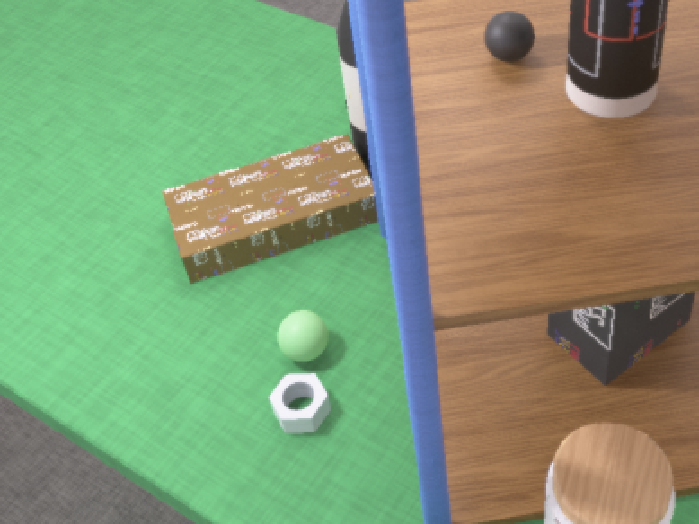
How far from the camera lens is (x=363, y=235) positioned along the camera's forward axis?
2.880 ft

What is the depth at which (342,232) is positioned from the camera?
88.1 cm

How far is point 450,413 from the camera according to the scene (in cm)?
74.0

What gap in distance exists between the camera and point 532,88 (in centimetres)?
61.7

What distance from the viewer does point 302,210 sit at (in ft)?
2.811

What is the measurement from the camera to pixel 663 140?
1.881 feet

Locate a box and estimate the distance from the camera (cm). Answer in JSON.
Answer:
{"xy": [270, 207], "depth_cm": 86.4}

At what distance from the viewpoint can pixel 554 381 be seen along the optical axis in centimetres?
74.6

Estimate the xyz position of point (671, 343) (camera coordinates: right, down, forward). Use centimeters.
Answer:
(24.8, 6.3, 75.5)

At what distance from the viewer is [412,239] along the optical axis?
448 mm

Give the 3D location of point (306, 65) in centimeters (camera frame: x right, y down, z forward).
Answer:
(-4.6, -21.2, 104.7)

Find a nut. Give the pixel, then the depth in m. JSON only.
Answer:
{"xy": [306, 415], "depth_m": 0.742}
